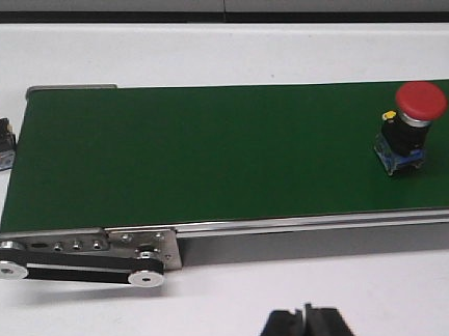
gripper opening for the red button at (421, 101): 38 mm
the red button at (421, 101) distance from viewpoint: 378 mm
